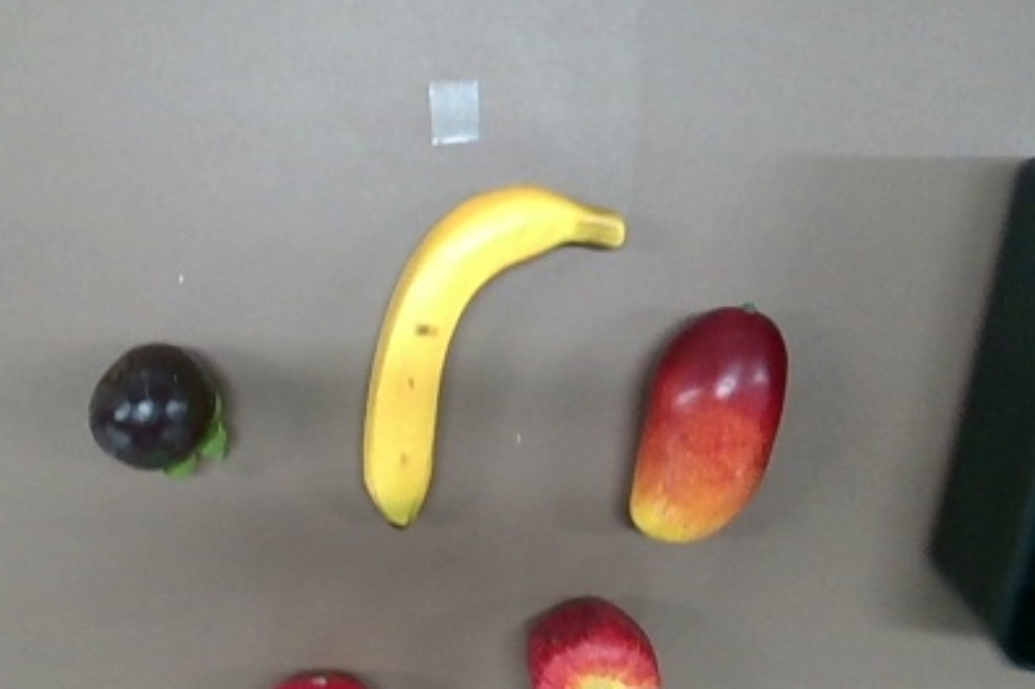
The real-world width of the red-and-yellow oval fruit at pixel column 724, row 373 is close to 5.9 cm.
The estimated depth of the apple at pixel column 589, row 651 from the camera is 47.7 cm.
Measured from the camera, the red-and-yellow oval fruit at pixel column 724, row 373 is 46.4 cm away.
